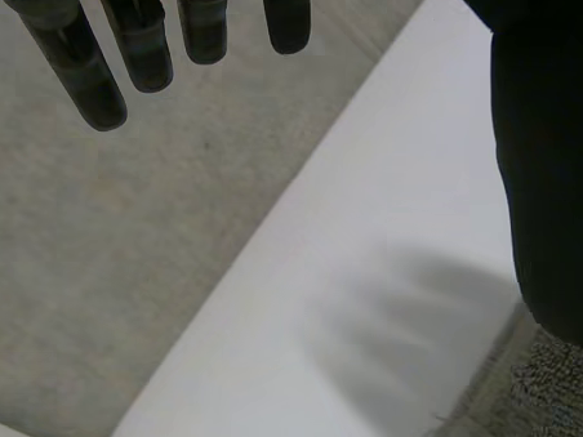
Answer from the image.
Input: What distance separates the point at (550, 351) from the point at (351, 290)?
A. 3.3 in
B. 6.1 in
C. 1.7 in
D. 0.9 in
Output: B. 6.1 in
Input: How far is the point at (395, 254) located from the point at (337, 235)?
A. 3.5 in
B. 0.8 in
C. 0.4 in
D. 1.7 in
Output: A. 3.5 in
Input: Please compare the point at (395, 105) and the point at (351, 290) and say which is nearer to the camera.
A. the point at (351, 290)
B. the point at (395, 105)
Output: A. the point at (351, 290)
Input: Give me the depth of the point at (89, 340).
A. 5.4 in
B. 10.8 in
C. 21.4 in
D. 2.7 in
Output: C. 21.4 in
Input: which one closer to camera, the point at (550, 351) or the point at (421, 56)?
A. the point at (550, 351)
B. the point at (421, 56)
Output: A. the point at (550, 351)
